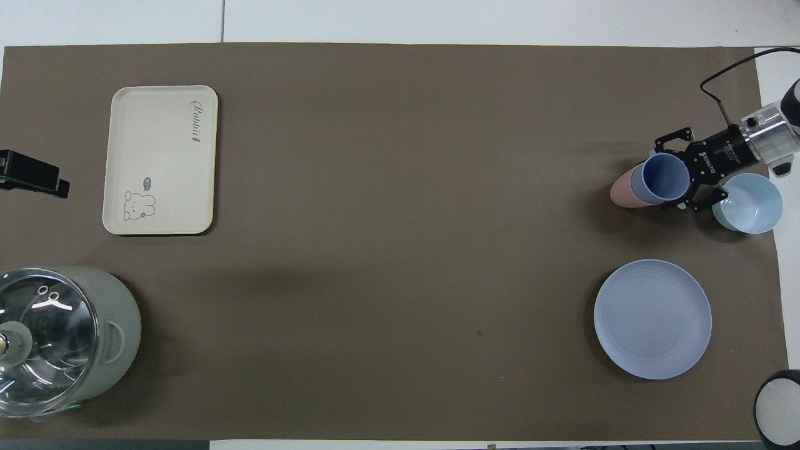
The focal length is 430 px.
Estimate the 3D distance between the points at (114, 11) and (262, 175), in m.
0.49
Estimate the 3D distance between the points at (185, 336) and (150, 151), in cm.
38.2
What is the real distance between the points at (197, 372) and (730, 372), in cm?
102.2
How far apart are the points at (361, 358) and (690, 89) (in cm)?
86.9
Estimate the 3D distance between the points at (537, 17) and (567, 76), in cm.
14.6
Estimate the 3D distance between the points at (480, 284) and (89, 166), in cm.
83.1
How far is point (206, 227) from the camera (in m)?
0.84
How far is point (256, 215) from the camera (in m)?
0.86
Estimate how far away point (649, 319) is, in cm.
83.0
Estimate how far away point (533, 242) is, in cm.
85.2
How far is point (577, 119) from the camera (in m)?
0.88
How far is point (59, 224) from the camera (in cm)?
85.5
